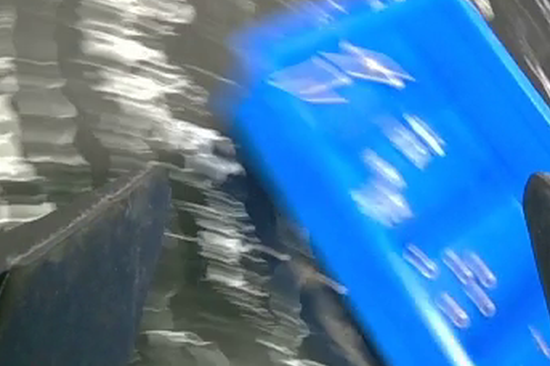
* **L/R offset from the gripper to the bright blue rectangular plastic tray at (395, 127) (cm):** 3.5 right
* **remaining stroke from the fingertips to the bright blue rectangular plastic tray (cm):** 25.0
